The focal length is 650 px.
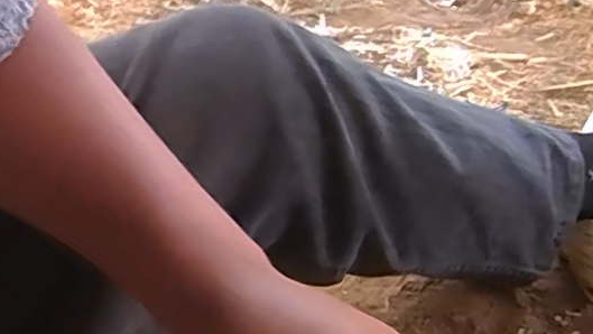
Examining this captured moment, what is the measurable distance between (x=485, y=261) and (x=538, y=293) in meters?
0.131

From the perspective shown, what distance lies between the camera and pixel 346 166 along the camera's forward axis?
460mm

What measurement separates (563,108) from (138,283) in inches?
28.60

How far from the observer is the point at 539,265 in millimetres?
605

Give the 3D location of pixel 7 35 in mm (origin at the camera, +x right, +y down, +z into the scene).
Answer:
(-135, -62, 320)

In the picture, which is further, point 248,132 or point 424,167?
point 424,167

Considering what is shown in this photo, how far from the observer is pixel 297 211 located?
0.448m

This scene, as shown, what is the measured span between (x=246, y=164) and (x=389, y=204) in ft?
0.408

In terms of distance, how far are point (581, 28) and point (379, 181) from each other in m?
0.986

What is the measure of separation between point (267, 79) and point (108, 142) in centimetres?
13.4

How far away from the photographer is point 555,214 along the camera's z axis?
0.570 m

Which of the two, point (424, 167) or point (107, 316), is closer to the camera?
point (107, 316)

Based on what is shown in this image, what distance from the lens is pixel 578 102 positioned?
35.66 inches

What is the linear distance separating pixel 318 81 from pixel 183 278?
185 mm

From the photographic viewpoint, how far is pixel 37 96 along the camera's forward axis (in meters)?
0.323

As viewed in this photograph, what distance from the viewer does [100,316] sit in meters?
0.346

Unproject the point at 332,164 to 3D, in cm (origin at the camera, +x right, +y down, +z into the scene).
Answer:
(2.5, -0.2, 45.3)

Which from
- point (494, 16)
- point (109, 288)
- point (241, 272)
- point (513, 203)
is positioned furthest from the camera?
point (494, 16)

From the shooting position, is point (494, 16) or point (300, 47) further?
point (494, 16)

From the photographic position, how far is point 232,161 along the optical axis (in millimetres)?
431

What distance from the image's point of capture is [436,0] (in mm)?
1720

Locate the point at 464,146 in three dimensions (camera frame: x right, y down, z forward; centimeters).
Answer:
(13.8, -1.7, 52.6)

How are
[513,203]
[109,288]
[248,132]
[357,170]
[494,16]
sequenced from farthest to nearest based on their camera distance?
[494,16] → [513,203] → [357,170] → [248,132] → [109,288]
